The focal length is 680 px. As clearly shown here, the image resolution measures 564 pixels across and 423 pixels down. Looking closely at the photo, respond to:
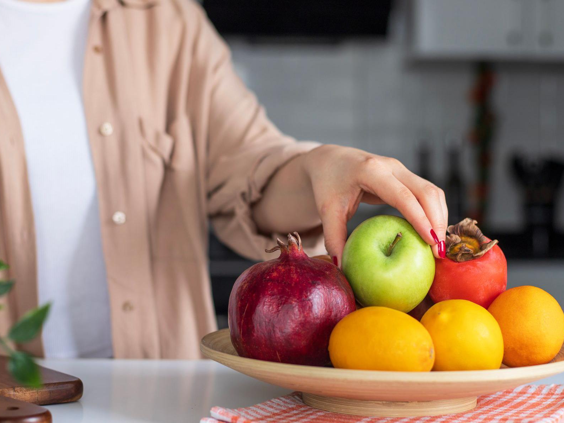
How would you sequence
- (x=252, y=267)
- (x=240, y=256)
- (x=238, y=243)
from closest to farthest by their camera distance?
(x=252, y=267), (x=238, y=243), (x=240, y=256)

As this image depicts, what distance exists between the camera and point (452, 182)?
9.74 feet

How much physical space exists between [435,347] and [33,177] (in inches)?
29.4

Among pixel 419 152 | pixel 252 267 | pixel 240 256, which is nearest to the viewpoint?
pixel 252 267

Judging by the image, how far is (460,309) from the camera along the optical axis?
0.58 metres

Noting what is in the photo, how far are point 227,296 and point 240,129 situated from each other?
121cm

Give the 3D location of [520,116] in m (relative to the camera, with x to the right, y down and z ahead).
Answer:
(1.07, -0.43, 3.11)

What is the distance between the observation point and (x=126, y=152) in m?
1.12

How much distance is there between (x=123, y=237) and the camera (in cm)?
111

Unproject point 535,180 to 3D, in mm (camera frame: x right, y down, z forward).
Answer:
(1067, -130, 2911)

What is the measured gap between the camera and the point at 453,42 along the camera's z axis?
111 inches

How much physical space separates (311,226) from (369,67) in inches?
85.9

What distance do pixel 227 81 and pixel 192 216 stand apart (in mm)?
247

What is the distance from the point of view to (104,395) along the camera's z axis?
0.70 metres

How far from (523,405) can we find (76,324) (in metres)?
0.74

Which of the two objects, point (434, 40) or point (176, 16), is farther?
point (434, 40)

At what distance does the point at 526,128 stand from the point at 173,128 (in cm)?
235

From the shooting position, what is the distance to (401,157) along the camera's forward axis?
10.2ft

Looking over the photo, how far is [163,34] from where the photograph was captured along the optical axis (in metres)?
1.16

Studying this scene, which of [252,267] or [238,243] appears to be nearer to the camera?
[252,267]

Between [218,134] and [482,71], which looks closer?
[218,134]

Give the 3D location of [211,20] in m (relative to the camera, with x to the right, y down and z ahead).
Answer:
(-0.28, -0.77, 2.72)

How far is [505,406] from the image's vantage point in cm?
63
